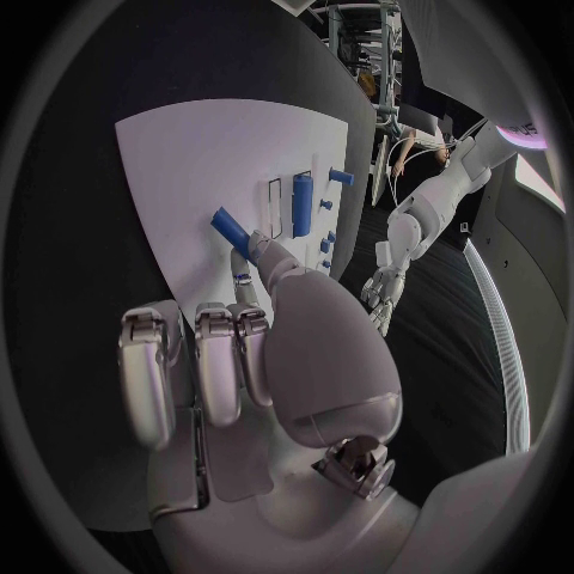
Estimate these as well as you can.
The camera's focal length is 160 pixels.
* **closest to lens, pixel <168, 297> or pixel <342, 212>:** pixel <168, 297>
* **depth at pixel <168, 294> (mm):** 111
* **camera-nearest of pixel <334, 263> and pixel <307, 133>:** pixel <307, 133>
